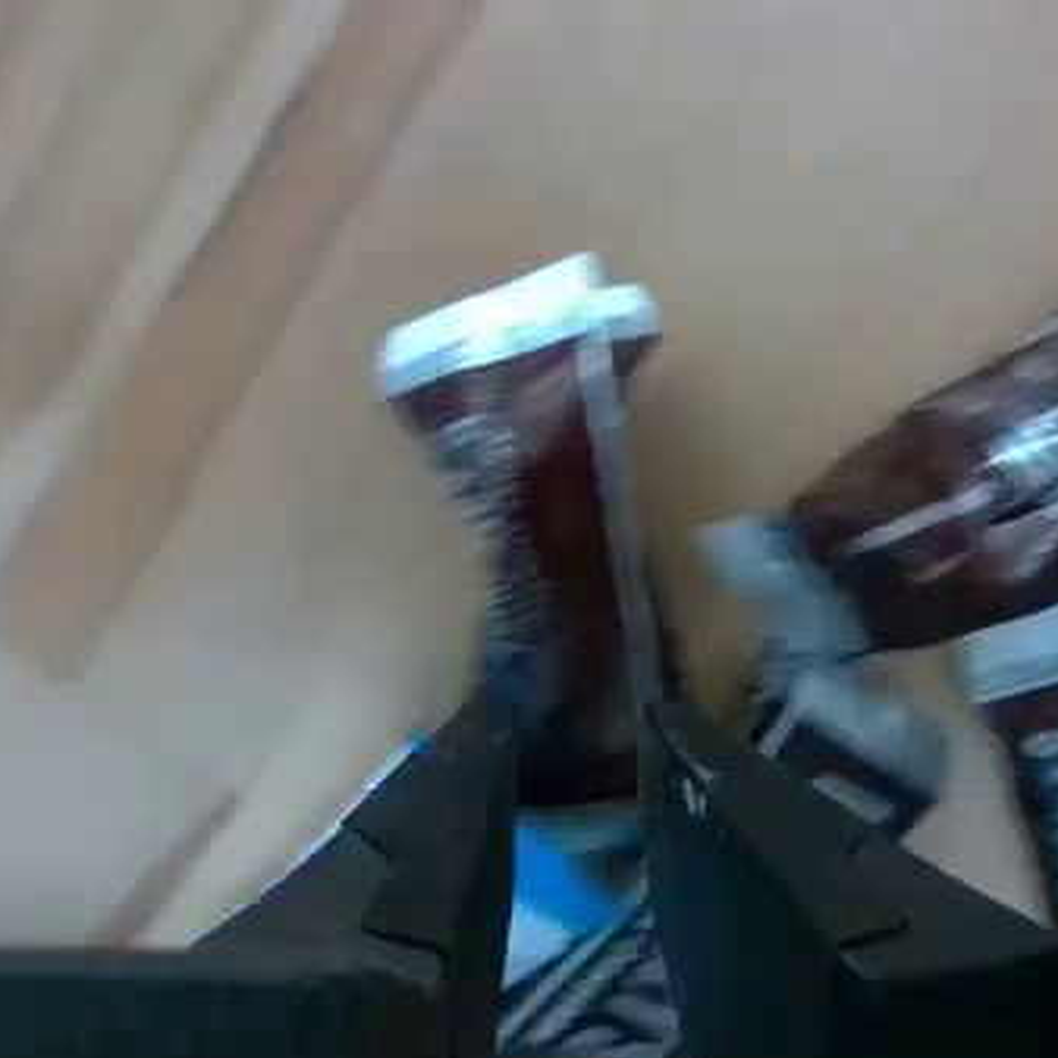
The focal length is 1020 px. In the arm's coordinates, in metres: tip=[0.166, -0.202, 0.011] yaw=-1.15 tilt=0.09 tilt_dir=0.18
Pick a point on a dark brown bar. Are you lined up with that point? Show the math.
Dark brown bar: pixel (535, 566)
Going straight down, the gripper lands at: (584, 740)
Error right in the picture: about -0.005 m
Error up in the picture: about 0.020 m
Picture right, in the arm's axes = (cos(yaw), sin(yaw)) = (cos(-1.15), sin(-1.15)) = (0.408, -0.913)
Picture up, in the arm's axes = (-sin(yaw), cos(yaw)) = (0.913, 0.408)
Move = error right * picture right + error up * picture up = -0.005 * (0.408, -0.913) + 0.020 * (0.913, 0.408) = (0.016, 0.013) m
Goal = tip + move = (0.166, -0.202) + (0.016, 0.013) = (0.182, -0.189) m
Length of the move = sqrt(0.016^2 + 0.013^2) = 0.021 m
Lined up (within 0.02 m)? 0.021 >= 0.02, so no
